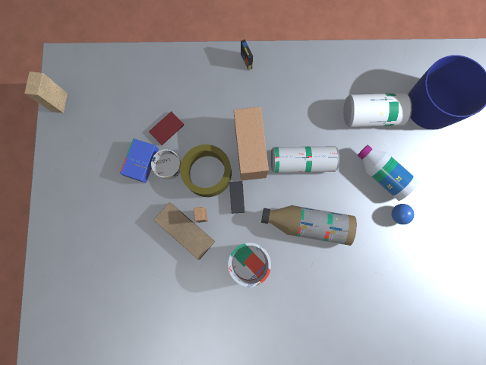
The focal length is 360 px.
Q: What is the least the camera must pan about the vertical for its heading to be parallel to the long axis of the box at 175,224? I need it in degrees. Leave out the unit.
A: 49
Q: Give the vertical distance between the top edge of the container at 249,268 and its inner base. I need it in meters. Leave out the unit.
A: 0.066
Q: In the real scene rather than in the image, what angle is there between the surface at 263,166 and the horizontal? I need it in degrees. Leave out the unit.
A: 1
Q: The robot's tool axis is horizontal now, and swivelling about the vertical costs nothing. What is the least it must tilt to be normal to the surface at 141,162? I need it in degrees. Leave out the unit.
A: 90
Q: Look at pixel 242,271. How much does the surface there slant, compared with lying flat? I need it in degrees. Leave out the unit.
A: 1
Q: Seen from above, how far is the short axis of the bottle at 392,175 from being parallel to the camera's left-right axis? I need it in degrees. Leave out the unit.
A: 45
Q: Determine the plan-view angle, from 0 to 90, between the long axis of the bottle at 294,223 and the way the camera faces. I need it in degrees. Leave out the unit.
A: 79
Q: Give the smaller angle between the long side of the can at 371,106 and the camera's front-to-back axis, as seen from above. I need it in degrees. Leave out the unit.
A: 89
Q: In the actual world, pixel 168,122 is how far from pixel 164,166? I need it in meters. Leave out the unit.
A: 0.094
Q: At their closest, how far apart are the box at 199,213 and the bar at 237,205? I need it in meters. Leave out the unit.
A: 0.051
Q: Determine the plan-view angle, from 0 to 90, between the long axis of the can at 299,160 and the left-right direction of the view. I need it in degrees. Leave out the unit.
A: 1
